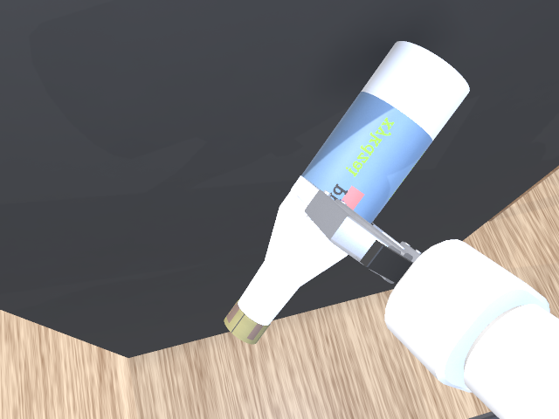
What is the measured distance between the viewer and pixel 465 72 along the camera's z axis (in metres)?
0.391

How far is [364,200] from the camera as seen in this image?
12.22 inches

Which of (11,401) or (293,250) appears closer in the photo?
(293,250)

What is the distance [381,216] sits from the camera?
69.7 cm

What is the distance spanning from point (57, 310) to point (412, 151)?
0.606 meters

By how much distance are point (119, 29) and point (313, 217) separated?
0.147m

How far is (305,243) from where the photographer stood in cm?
31.6

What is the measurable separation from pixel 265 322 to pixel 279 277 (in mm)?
37

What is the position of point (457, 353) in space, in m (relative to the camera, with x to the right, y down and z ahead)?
(0.078, 0.064, 0.209)

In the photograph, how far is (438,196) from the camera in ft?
2.244

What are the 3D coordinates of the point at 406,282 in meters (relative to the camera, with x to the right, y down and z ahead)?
(0.062, 0.035, 0.230)

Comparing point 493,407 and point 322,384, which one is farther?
point 322,384

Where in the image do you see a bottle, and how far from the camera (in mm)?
(353, 175), 306 mm

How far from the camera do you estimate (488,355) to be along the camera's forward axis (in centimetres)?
20.1

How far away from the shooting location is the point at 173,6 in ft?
0.828

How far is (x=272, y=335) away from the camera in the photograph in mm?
1331

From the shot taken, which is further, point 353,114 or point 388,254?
point 353,114

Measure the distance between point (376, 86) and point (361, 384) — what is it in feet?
3.747
